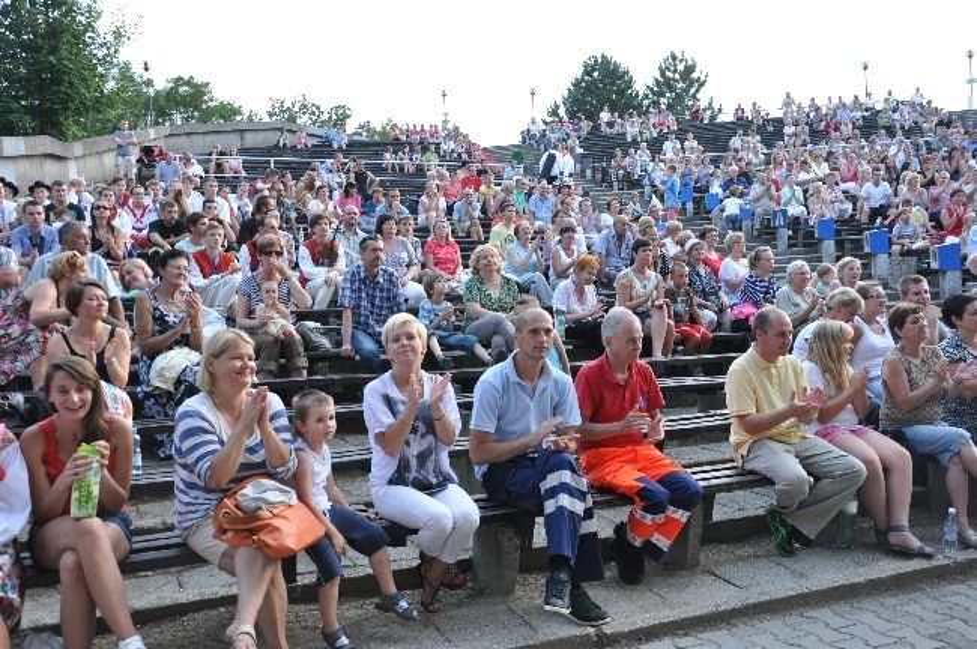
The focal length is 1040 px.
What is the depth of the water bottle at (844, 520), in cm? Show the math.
Edge pixels: (852, 497), (847, 549)
True span ~ 29.6 cm
Apparent span = sqrt((852 - 847)**2 + (549 - 497)**2) = 52 px
Depth = focal length * true span / apparent span = 1040 * 29.6 / 52 = 592.0 cm
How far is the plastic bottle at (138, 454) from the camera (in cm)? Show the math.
Edge pixels: (136, 426), (135, 475)
True span ~ 23.8 cm
Apparent span = sqrt((136 - 135)**2 + (475 - 426)**2) = 49 px
Depth = focal length * true span / apparent span = 1040 * 23.8 / 49 = 505.1 cm
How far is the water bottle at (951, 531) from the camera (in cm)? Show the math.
Edge pixels: (950, 507), (950, 556)
True span ~ 28.2 cm
Apparent span = 556 - 507 = 49 px
Depth = focal length * true span / apparent span = 1040 * 28.2 / 49 = 598.5 cm
